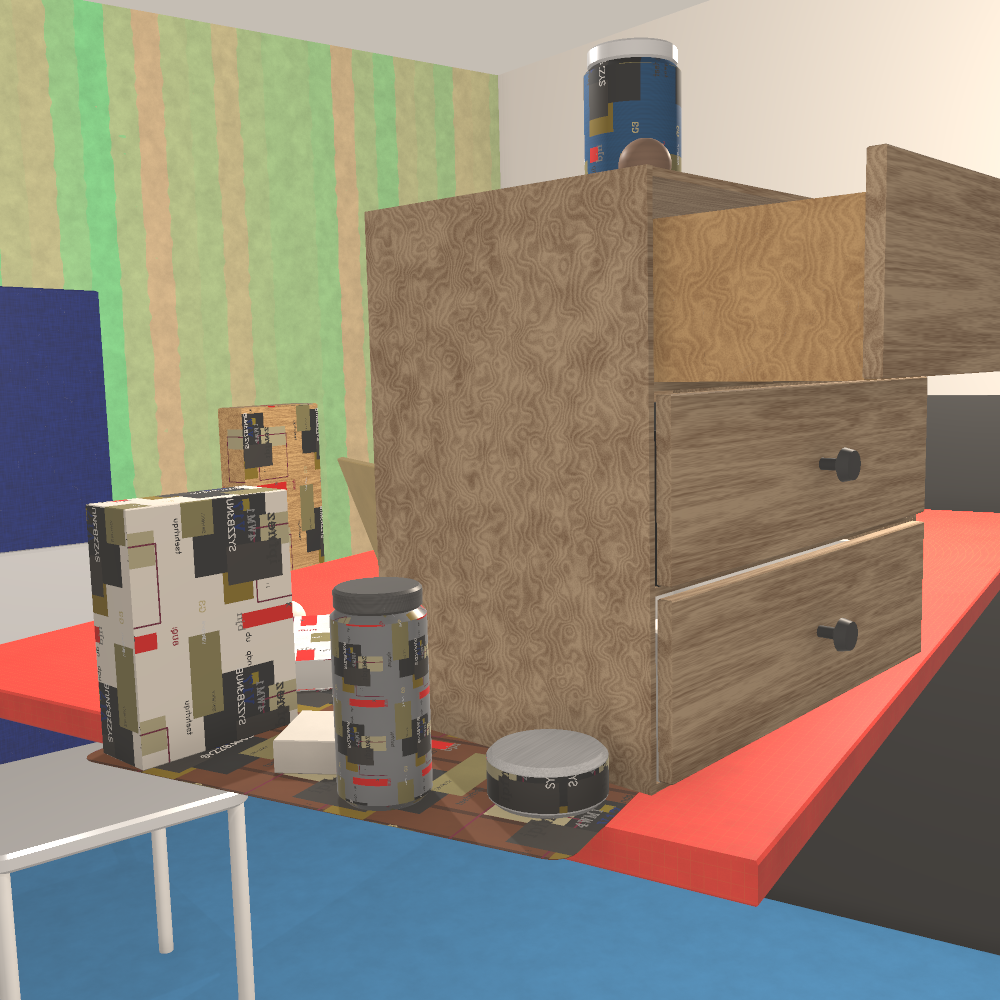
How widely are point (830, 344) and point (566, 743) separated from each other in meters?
0.325

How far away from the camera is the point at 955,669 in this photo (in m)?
2.103

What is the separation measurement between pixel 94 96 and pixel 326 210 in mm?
1007

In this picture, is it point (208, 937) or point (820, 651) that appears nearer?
point (820, 651)

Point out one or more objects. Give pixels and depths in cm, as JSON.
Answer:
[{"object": "jar", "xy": [631, 100], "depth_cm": 87.6}, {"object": "can", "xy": [547, 773], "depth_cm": 71.7}]

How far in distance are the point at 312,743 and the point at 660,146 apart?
1.680ft

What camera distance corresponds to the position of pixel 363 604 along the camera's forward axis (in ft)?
2.370

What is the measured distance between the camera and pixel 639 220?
0.713 metres

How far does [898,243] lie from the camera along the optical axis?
24.71 inches

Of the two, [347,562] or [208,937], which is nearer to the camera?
[347,562]

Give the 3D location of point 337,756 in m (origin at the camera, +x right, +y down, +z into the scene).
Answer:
(-0.112, 0.177, 0.753)

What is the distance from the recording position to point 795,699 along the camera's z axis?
88.3 cm

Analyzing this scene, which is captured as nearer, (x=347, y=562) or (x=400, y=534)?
(x=400, y=534)

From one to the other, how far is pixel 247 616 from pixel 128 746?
0.134 m

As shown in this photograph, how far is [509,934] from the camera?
224.6 centimetres

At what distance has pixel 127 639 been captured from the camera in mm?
822

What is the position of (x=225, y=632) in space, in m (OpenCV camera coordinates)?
(-0.220, 0.106, 0.874)

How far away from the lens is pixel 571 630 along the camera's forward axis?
2.594 ft
